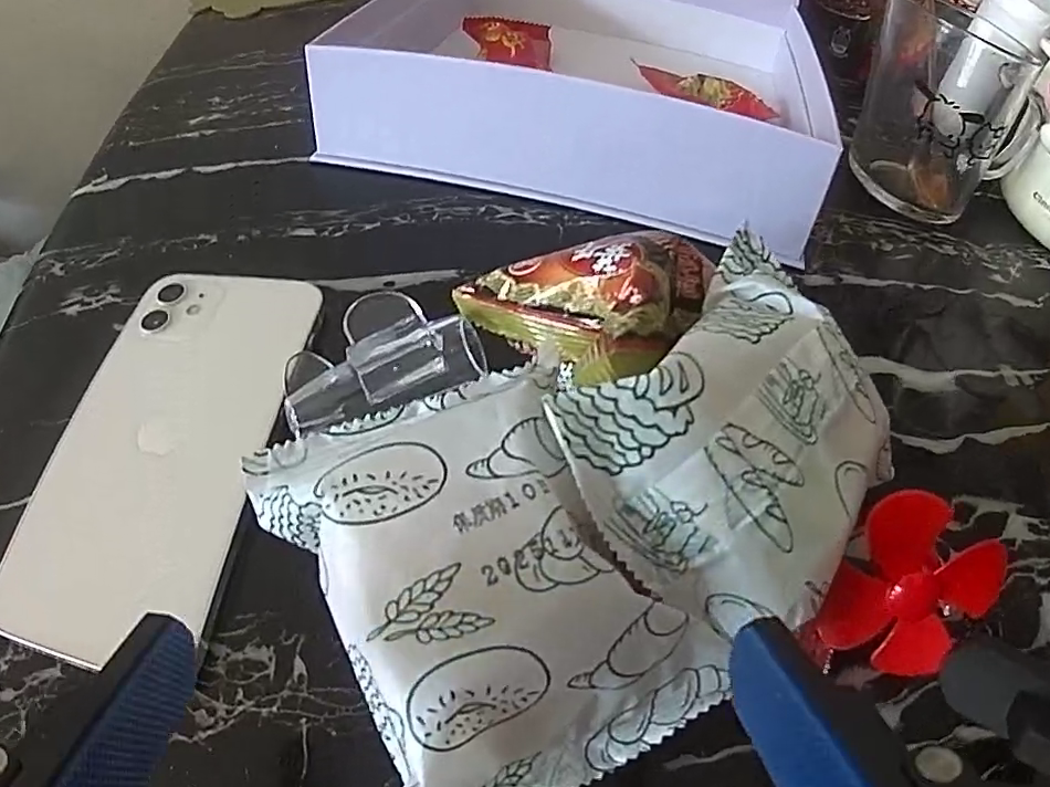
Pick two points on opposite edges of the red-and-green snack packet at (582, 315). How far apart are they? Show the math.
Physical span ≈ 6.2 cm
Endpoints: (501, 338), (709, 281)
Apparent span = √((709 − 501)² + (338 − 281)²) = 216 px
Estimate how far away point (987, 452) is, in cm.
19.7
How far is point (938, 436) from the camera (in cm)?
20.2
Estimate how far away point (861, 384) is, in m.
0.152
